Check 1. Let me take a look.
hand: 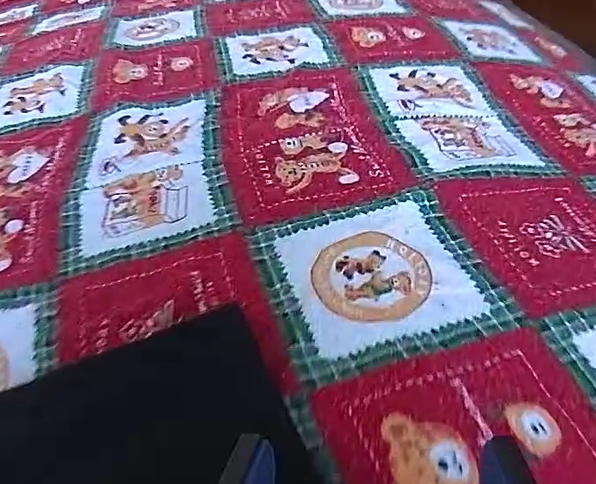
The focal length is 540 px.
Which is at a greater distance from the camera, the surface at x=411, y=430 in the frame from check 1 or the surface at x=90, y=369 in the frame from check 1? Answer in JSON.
{"estimate": "surface at x=90, y=369 in the frame from check 1"}
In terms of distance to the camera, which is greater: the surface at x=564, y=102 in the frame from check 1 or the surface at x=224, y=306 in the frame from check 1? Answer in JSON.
{"estimate": "surface at x=564, y=102 in the frame from check 1"}
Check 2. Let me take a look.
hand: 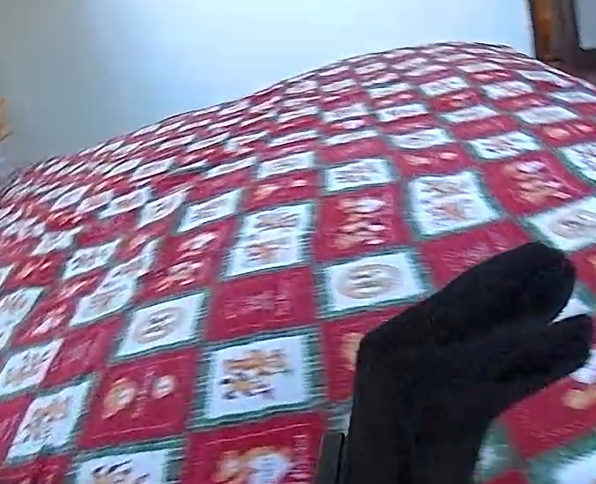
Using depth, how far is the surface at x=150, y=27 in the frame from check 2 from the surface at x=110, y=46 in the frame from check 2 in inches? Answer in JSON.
{"estimate_in": 8.3}
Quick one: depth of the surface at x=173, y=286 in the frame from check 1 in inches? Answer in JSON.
{"estimate_in": 9.5}
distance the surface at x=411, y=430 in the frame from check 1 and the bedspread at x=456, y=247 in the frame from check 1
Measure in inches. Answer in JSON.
{"estimate_in": 4.0}
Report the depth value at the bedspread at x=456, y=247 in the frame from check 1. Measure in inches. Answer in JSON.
{"estimate_in": 9.6}
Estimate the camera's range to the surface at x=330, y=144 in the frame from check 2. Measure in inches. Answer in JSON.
{"estimate_in": 32.4}
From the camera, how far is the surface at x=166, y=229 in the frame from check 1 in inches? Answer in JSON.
{"estimate_in": 10.7}
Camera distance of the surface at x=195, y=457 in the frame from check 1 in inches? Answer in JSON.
{"estimate_in": 6.7}
